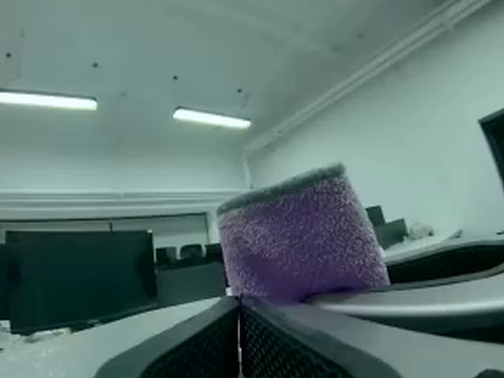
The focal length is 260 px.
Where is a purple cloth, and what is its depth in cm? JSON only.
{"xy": [298, 238], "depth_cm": 10.3}
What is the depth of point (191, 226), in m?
4.675
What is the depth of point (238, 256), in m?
0.111
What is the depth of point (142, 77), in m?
3.423
